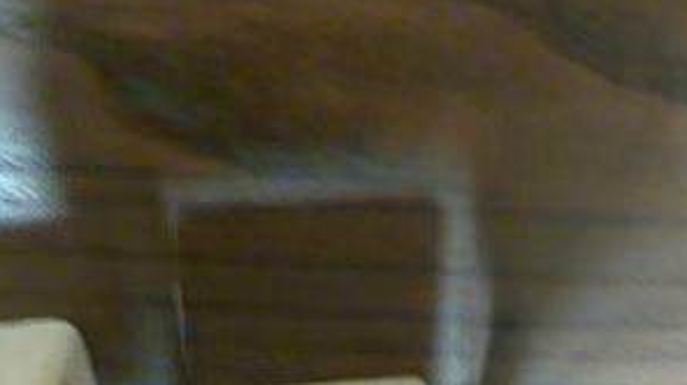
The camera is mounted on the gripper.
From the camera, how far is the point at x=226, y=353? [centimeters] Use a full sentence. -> The point at x=226, y=353 appears at a camera distance of 9.0 cm.
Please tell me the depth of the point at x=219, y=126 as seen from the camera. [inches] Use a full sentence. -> The camera sees the point at x=219, y=126 at a depth of 3.1 in.
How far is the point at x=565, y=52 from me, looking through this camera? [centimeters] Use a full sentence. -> The camera sees the point at x=565, y=52 at a depth of 7.8 cm.
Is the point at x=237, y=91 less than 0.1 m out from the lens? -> Yes.
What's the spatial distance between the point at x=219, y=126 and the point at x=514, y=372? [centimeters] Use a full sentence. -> Measured point to point, the point at x=219, y=126 and the point at x=514, y=372 are 4.9 cm apart.
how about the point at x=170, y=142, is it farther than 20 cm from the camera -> No.
